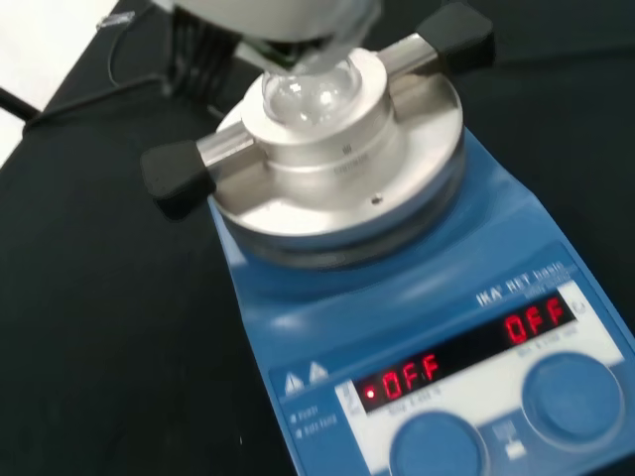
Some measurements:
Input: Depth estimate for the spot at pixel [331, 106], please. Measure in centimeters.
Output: Around 29.3 centimeters.
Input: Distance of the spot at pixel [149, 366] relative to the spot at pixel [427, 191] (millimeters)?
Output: About 203 millimeters, straight-line.
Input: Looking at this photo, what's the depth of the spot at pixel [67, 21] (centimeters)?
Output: Maybe 81.8 centimeters.
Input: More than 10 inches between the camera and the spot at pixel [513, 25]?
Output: Yep.
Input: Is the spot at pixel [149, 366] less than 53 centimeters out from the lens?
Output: Yep.
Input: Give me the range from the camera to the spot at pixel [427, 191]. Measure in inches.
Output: It's 11.5 inches away.
